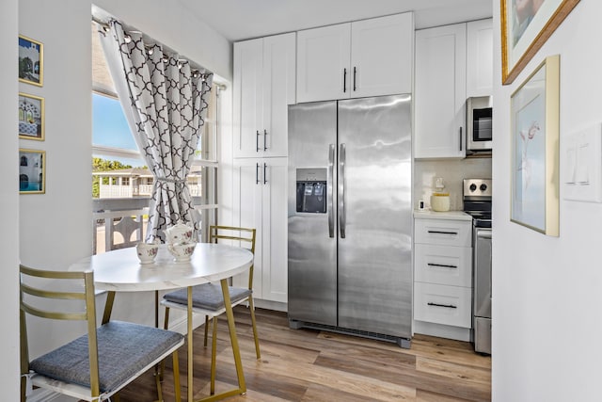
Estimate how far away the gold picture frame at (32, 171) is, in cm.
163.4
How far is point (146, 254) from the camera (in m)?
1.699
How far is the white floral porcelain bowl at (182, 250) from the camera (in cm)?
176.7
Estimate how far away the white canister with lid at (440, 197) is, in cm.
299.6
